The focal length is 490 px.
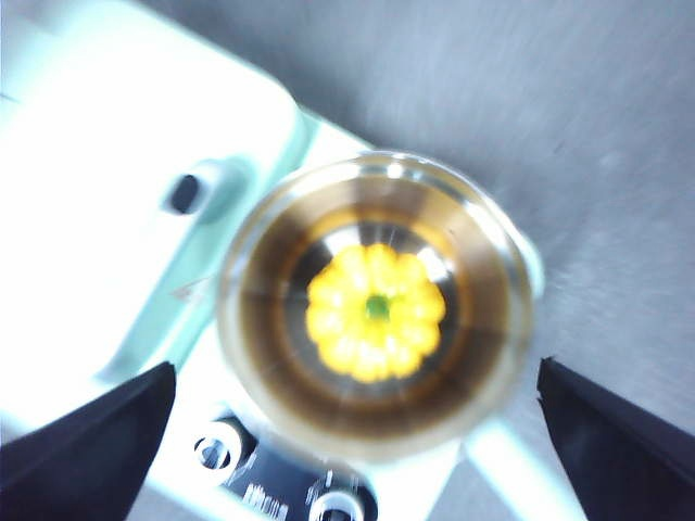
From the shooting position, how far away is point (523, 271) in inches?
9.00

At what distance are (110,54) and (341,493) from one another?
0.970ft

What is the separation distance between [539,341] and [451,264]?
6.08 inches

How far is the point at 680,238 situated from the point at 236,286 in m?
0.332

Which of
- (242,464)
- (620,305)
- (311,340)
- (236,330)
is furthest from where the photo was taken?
(620,305)

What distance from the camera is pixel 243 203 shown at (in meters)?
0.289

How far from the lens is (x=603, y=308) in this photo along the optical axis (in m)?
0.370

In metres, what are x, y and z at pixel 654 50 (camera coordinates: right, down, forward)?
(0.229, -0.161, 0.377)

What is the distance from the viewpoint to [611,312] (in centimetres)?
37.0

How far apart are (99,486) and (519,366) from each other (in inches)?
7.27

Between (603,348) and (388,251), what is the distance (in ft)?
0.675

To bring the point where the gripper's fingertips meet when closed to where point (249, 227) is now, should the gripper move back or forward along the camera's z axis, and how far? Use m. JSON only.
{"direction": "forward", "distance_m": 0.103}

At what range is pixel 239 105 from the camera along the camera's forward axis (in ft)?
0.955

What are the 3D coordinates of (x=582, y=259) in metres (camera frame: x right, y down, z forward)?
(0.171, 0.001, 0.372)

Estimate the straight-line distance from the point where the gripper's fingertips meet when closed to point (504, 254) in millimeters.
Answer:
130

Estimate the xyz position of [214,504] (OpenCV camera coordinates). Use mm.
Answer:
(-89, 155, 311)

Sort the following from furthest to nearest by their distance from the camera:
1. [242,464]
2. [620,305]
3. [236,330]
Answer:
[620,305], [242,464], [236,330]

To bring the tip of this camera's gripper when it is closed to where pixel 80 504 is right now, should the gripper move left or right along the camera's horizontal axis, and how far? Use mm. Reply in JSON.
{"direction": "left", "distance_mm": 50}

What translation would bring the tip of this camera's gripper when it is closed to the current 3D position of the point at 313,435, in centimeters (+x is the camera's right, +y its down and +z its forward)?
(-2.2, 5.6, 11.5)

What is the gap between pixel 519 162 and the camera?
377mm

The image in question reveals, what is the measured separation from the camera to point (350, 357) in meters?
0.267

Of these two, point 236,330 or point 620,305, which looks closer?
point 236,330

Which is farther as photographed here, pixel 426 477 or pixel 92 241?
pixel 426 477

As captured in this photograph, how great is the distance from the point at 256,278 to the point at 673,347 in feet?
1.038

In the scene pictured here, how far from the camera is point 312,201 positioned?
0.240 metres

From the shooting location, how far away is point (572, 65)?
0.379 m
